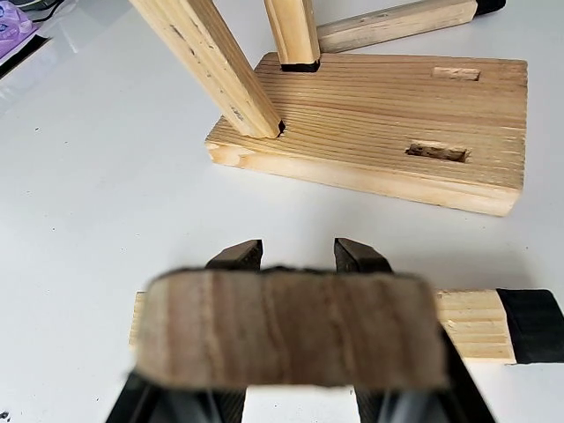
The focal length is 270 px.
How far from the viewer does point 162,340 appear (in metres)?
0.056

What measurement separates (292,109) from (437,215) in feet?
0.489

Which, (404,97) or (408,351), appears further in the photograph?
(404,97)

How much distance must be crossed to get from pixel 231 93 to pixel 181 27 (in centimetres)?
4.5

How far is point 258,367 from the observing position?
0.053m

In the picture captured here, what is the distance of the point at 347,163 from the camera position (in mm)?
192

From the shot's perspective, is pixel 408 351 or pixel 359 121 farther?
pixel 359 121

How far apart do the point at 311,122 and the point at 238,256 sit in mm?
171

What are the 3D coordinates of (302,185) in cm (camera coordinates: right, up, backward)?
(1.1, 3.6, -22.6)

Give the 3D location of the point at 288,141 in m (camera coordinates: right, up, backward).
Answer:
(-0.001, 0.071, -0.217)

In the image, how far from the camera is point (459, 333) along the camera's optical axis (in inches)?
5.17

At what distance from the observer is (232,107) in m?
0.195

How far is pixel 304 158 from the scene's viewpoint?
0.675 feet

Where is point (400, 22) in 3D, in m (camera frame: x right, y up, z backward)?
(0.113, 0.209, -0.271)

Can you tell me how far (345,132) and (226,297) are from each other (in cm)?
18.6

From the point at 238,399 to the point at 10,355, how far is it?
246 mm

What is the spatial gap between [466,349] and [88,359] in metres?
0.239

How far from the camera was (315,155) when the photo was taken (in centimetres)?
20.4

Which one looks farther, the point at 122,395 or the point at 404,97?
the point at 404,97

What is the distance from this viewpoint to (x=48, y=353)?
19.9 centimetres

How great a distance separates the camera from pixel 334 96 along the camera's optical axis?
0.237 meters
